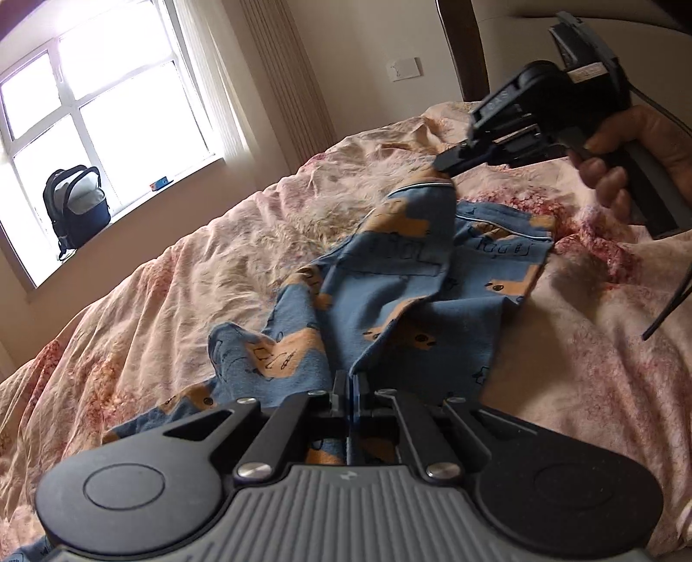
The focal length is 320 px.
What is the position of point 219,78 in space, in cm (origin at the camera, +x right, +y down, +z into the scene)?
(-65.8, -110.6, 124.3)

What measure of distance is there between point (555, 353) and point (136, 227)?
1690mm

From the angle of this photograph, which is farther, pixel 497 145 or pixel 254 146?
pixel 254 146

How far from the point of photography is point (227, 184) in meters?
1.533

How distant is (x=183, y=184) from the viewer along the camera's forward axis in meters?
1.396

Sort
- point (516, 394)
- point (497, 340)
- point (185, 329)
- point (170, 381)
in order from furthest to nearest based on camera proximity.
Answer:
point (185, 329) > point (170, 381) > point (497, 340) > point (516, 394)

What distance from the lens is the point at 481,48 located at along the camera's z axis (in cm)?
66.1

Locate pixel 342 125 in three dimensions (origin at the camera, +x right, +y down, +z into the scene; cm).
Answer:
(-3.8, -95.1, 160.0)

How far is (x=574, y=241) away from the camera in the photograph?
250mm

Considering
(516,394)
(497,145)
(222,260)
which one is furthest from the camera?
(222,260)

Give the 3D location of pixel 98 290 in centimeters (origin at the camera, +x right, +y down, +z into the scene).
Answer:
(-126.3, -3.4, 125.7)

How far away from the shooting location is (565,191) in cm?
31.3

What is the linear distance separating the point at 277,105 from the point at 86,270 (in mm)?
1291

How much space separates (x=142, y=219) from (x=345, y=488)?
1.685 m

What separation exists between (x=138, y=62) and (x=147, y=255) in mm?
1548

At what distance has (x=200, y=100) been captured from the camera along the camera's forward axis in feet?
5.742

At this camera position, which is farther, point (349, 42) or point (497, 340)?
point (349, 42)

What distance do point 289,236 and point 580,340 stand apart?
1.125ft

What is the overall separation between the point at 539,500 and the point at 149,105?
2574 millimetres

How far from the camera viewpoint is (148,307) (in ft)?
1.223

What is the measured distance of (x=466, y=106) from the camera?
2.158 ft

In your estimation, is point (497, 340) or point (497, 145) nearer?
point (497, 340)

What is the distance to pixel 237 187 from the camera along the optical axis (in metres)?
1.571
